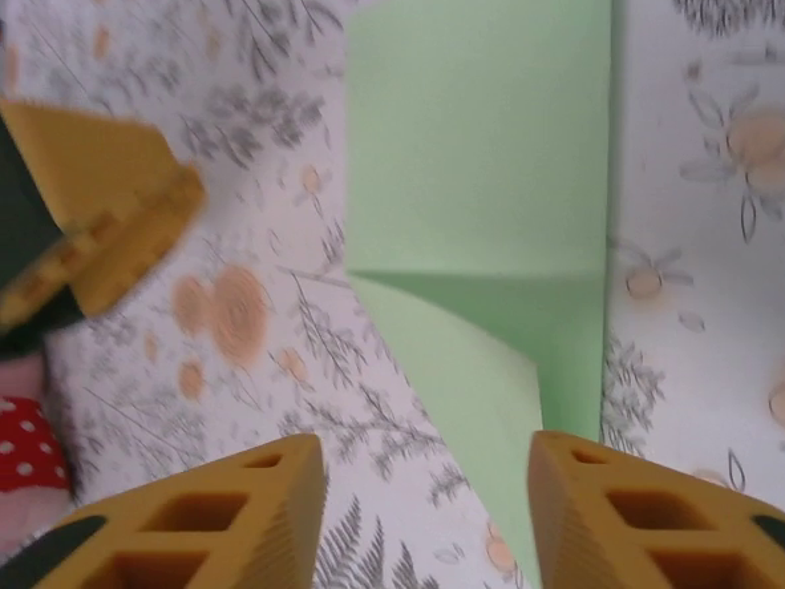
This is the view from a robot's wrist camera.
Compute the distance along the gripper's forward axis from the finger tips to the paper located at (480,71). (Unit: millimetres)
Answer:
103 mm
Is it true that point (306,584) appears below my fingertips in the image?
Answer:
Yes
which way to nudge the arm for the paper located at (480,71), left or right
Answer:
Right
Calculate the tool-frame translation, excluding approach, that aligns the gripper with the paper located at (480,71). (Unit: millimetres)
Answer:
Right 17 mm, up 55 mm
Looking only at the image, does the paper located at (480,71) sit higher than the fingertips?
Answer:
Yes
